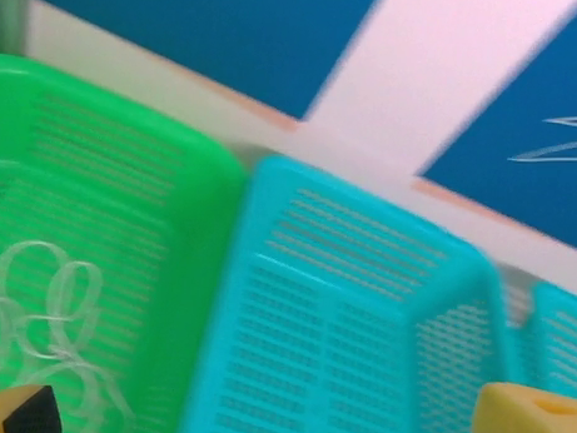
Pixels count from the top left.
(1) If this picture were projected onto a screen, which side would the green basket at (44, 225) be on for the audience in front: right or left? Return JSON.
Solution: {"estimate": "left"}
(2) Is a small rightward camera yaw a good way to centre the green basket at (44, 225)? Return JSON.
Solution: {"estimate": "no"}
